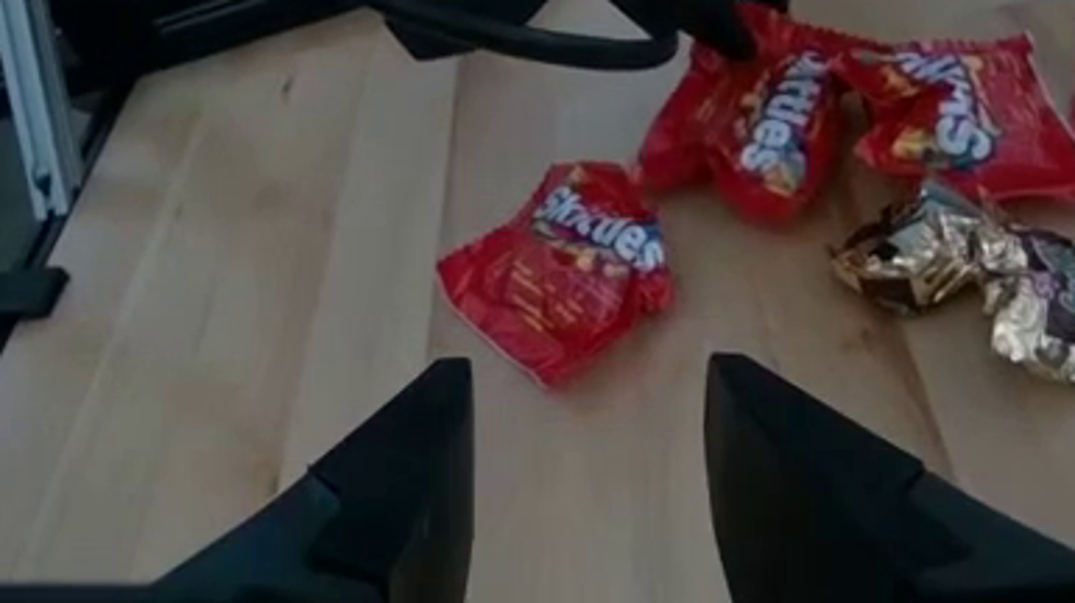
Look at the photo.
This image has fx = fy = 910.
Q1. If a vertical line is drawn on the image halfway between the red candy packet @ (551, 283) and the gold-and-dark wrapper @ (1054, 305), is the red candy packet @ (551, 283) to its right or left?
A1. Left

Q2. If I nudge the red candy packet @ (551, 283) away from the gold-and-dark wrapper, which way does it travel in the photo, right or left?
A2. Left

